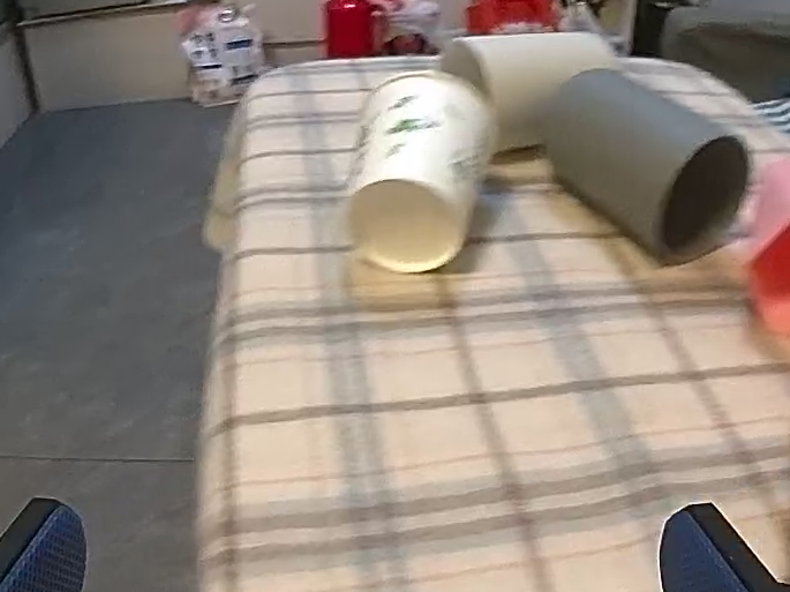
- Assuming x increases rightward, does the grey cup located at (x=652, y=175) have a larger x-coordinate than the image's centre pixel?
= yes
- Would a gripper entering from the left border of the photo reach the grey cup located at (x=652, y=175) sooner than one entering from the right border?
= no
